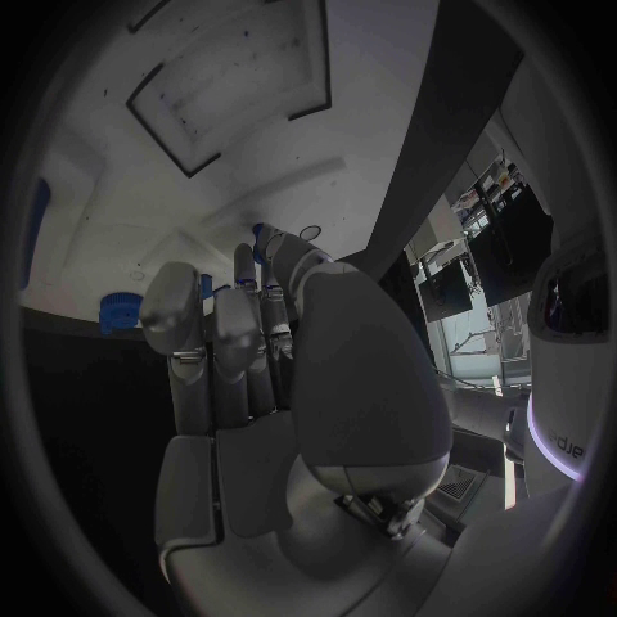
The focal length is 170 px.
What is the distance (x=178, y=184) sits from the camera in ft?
0.244

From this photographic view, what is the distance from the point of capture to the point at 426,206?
7.30 inches

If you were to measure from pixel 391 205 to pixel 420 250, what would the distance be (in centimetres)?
155.5

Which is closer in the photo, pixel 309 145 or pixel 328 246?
pixel 309 145

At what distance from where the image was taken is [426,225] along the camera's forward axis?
1.198m

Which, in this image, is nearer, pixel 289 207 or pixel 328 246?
pixel 289 207

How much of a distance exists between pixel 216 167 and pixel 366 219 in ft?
0.511

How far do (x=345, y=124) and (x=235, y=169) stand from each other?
0.066 meters

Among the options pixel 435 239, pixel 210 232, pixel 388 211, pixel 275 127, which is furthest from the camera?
pixel 435 239

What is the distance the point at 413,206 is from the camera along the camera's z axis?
0.584 feet

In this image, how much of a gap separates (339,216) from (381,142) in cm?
7.0

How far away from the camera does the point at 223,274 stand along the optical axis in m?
0.173

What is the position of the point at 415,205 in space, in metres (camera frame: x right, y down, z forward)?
(0.140, -0.103, 0.176)

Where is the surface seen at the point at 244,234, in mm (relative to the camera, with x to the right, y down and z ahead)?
(-48, -47, 131)

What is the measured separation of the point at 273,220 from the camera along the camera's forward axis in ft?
0.418

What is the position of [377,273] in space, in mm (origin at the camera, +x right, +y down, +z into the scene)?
(190, -71, 424)

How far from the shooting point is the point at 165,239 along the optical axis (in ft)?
0.335

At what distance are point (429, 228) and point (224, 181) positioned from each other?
5.348ft

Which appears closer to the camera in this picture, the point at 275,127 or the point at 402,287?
the point at 275,127

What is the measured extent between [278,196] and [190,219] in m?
0.063

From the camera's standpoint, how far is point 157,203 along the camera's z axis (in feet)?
0.250

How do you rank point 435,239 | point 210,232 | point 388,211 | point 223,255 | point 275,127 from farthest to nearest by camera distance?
1. point 435,239
2. point 388,211
3. point 223,255
4. point 210,232
5. point 275,127

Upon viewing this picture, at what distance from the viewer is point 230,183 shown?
9.1 centimetres
